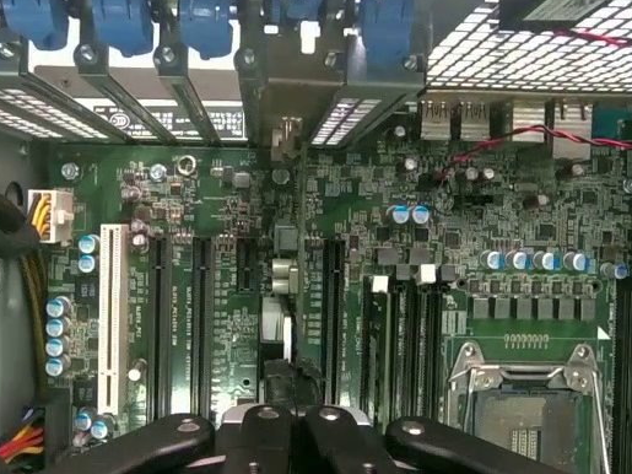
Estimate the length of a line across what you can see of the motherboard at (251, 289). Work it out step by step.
Actual span ≈ 27.6 cm
Edge pixels: (50, 275), (619, 315)
Span in pixels = √((619 - 50)² + (315 - 275)²) = 570 px
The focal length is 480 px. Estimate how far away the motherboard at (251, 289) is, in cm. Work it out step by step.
Depth = focal length · actual span / span in pixels = 480 · 27.6 / 570 = 23.2 cm
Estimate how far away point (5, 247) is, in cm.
17.4
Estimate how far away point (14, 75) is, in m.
0.123
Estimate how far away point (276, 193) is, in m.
0.231
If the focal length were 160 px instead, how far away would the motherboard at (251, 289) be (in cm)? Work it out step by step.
Depth = focal length · actual span / span in pixels = 160 · 27.6 / 570 = 7.7 cm
